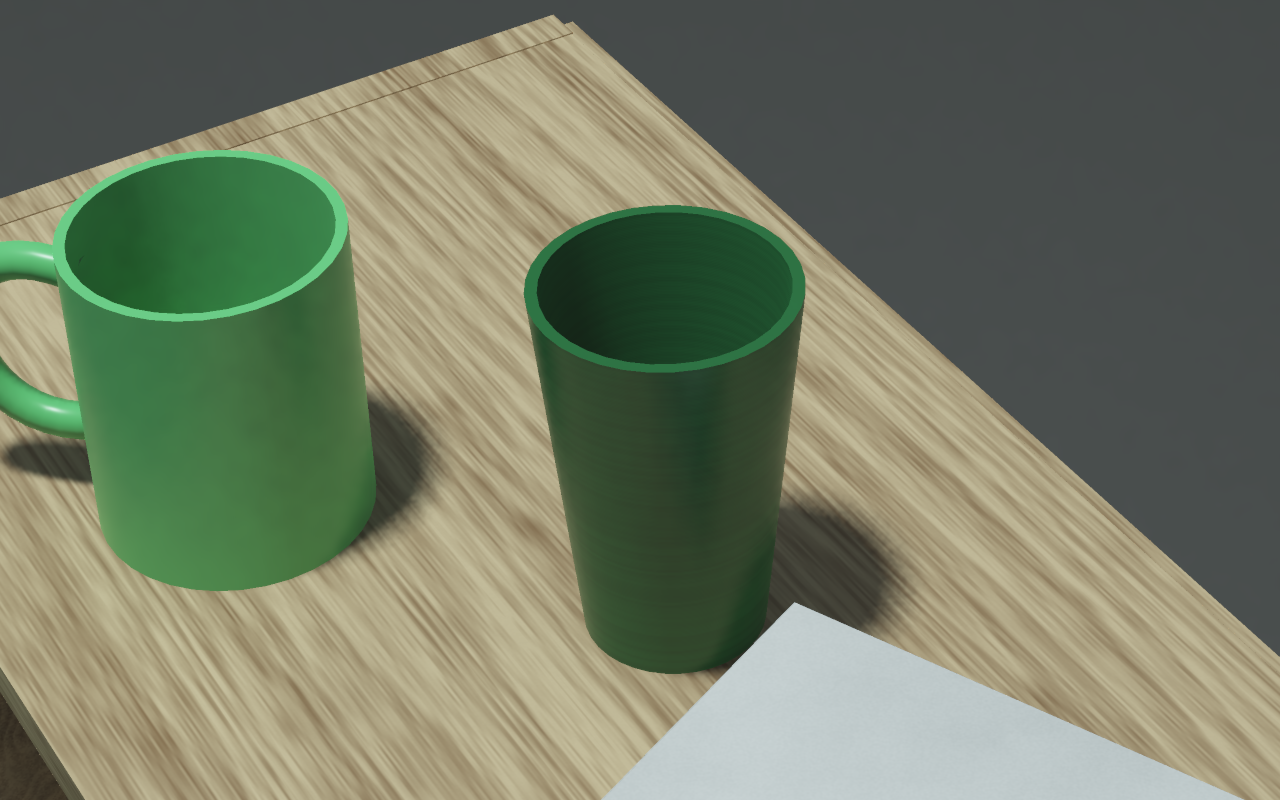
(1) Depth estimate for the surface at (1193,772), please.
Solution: Approximately 75.8 cm
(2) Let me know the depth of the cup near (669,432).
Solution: Approximately 73.2 cm
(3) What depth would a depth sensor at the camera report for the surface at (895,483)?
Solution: Approximately 84.3 cm
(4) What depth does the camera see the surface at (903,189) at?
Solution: Approximately 320.9 cm
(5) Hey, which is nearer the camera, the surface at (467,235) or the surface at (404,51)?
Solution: The surface at (467,235)
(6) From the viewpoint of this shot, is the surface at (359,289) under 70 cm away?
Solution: No
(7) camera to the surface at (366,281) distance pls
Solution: Approximately 92.1 cm
